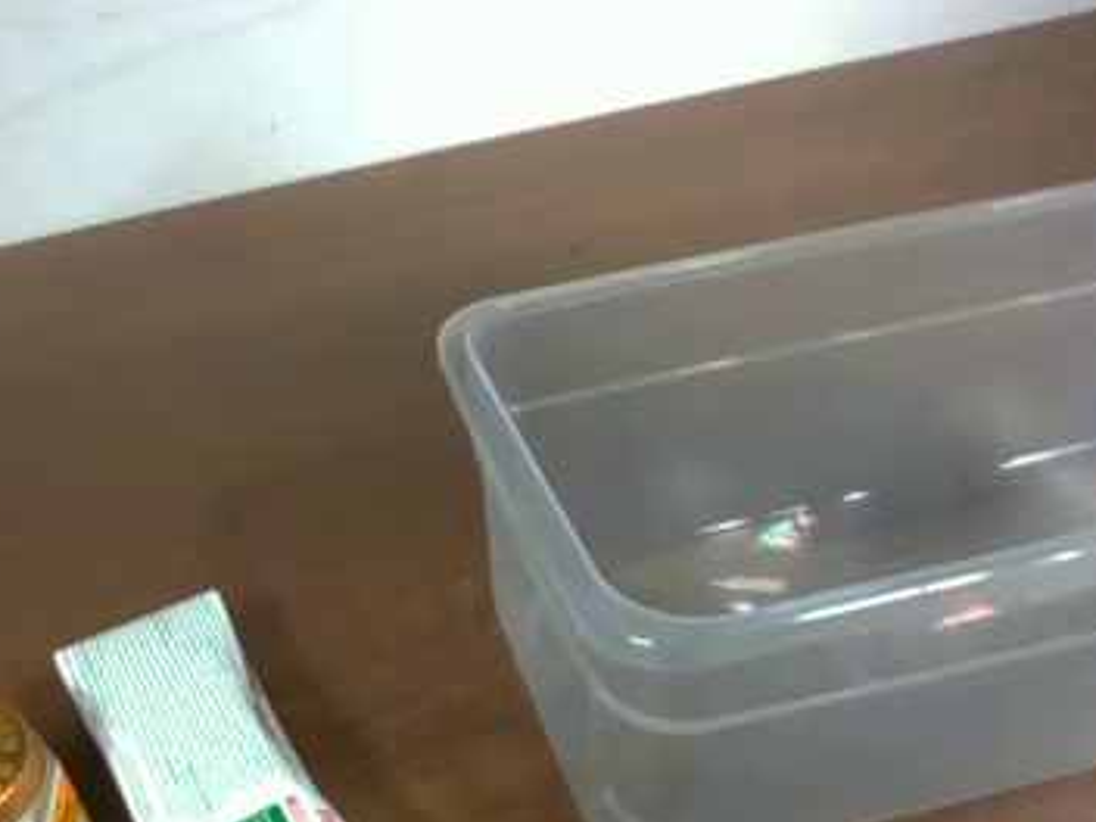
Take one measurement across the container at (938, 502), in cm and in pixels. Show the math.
Real size ≈ 15.6 cm
Opposite edges: (903, 219), (1018, 784)
Size in pixels = √((1018 − 903)² + (784 − 219)²) = 577 px
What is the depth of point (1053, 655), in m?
0.215
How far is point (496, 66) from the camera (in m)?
0.601
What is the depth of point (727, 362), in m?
0.296
